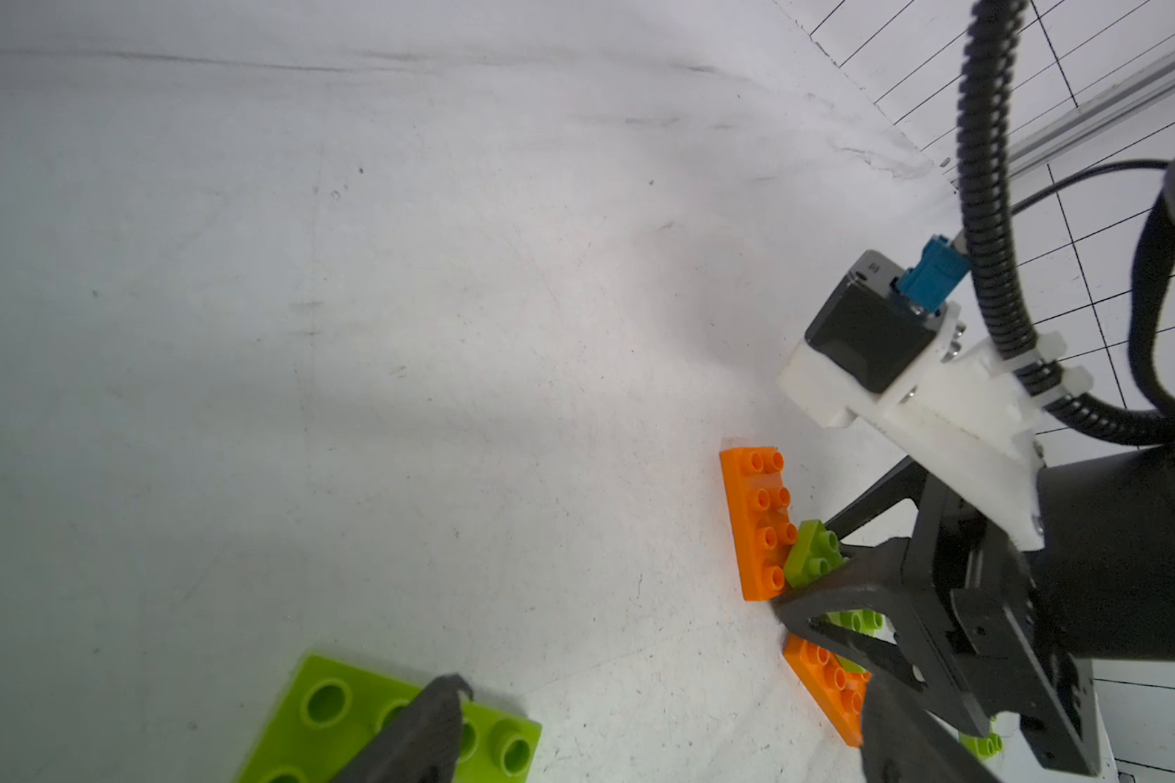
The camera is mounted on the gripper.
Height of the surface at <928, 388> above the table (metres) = 0.096
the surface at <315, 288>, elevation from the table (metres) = 0.000
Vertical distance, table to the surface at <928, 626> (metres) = 0.076
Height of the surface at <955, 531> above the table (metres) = 0.085
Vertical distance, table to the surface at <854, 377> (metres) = 0.079
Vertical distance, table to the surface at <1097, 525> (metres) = 0.119
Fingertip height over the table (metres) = 0.061
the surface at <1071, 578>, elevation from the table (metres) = 0.110
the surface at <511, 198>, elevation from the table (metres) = 0.000
